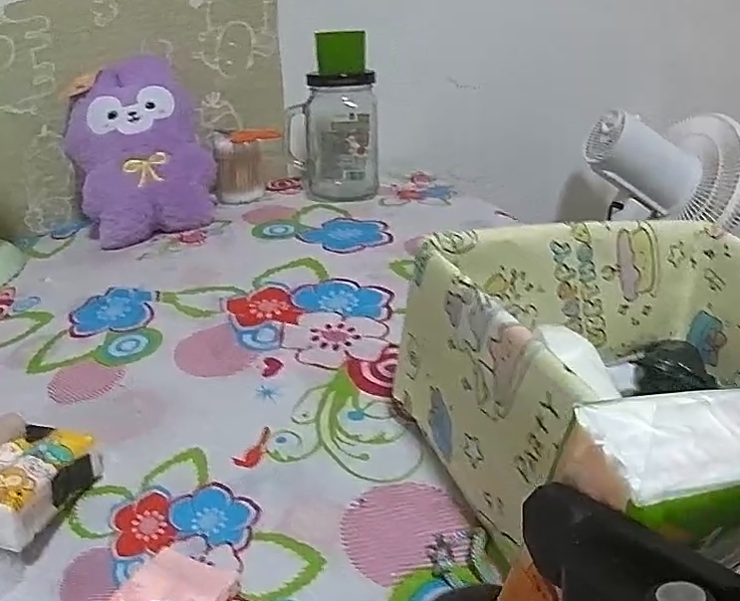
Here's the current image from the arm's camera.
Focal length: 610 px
nearest pick (the toothpick holder near (240, 167), the spot at pixel (717, 59))	the toothpick holder near (240, 167)
camera range to the purple plush near (140, 147)	57.7 cm
depth gap the white fan near (688, 167) vs the small printed tissue pack near (11, 491)	57.4 cm
the purple plush near (140, 147) to the small printed tissue pack near (11, 491) dist	43.3 cm
closest to lens, the floral tablecloth near (200, 406) or the spot at pixel (476, 491)	the spot at pixel (476, 491)
